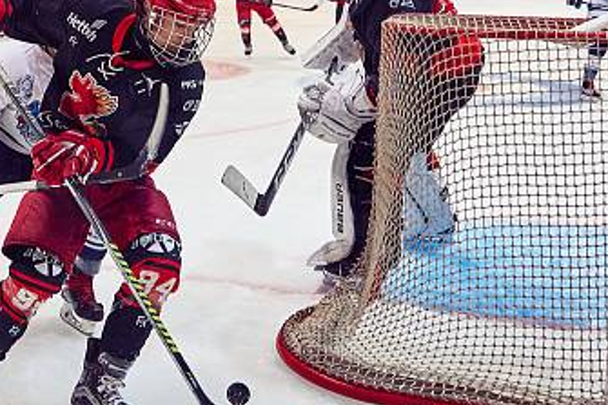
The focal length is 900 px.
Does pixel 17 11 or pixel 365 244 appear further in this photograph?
pixel 365 244

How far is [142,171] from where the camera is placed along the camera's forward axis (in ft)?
6.84

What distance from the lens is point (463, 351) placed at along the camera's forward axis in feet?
8.84

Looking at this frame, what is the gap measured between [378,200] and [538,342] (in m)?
0.63

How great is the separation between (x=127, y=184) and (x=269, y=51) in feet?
29.8

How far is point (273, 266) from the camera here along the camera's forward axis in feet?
11.3

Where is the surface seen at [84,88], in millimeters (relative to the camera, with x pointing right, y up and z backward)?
(-497, 258, -1997)

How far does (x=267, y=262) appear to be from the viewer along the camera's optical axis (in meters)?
3.48

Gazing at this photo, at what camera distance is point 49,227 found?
2.04 m

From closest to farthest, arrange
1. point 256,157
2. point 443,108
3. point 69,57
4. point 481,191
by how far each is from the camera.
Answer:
point 69,57
point 443,108
point 481,191
point 256,157

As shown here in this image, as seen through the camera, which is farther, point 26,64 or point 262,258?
point 262,258

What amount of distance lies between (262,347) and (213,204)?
5.23 ft

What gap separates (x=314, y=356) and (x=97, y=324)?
71 cm

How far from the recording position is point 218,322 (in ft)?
9.42

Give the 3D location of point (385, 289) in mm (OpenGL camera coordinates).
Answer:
(253, -274, -2964)

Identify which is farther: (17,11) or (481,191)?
(481,191)

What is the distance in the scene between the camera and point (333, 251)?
3267 millimetres

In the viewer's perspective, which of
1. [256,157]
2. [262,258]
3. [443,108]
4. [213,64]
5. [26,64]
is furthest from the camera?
[213,64]

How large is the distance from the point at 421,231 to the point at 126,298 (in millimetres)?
1512

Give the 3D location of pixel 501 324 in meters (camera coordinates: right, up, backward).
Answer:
(0.59, -0.37, -2.88)

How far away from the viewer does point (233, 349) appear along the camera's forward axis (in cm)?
268

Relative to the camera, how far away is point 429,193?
348 cm

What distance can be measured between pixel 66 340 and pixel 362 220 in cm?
111
